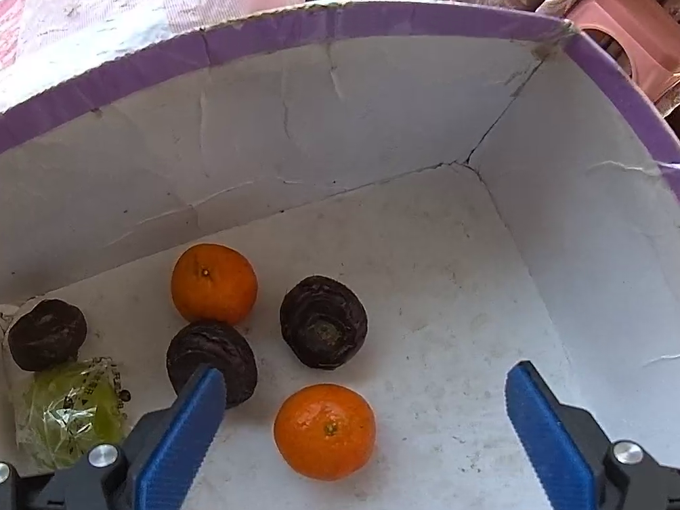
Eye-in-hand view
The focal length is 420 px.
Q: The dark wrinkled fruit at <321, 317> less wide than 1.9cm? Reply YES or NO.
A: NO
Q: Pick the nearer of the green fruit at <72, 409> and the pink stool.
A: the green fruit
